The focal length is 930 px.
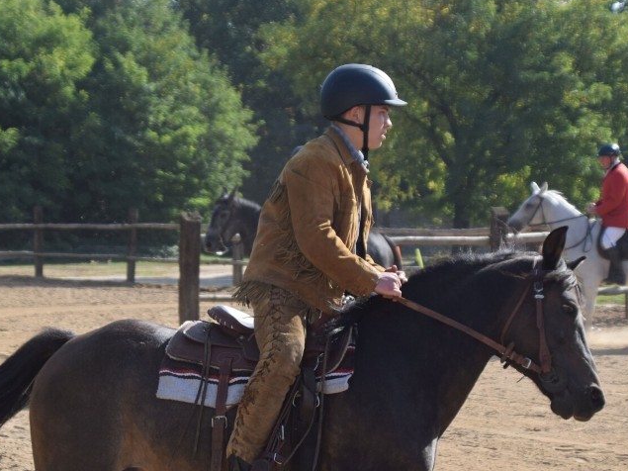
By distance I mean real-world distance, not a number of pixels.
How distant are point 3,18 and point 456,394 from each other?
30001mm

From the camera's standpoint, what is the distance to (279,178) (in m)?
4.07

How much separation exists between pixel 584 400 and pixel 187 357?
1.69 metres

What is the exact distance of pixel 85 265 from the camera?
2696 cm

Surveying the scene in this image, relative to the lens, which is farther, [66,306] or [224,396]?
[66,306]

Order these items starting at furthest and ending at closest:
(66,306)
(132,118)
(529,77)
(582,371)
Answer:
(132,118) → (529,77) → (66,306) → (582,371)

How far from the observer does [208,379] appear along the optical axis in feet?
13.4

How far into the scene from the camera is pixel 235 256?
63.0 feet

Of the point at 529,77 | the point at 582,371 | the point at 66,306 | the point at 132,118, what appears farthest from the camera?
the point at 132,118

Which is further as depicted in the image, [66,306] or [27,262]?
[27,262]

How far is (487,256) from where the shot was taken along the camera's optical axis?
13.6 ft

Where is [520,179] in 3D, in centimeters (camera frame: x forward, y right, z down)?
(2761, 608, -164)

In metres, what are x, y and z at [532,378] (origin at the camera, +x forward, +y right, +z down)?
(3.95, 0.92, 0.60)

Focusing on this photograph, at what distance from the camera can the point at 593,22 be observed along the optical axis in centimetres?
2751

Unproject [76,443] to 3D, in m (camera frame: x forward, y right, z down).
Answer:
(4.09, -1.04, 0.92)

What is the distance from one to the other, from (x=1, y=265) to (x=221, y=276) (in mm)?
6944

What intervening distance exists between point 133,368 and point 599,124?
25148 mm

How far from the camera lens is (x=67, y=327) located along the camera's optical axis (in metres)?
13.1

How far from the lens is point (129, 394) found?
13.6 feet

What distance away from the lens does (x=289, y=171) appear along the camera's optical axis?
3.85 meters

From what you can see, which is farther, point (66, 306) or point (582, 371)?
point (66, 306)

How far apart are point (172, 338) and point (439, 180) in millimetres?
25427

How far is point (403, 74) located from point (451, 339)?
24.6 metres
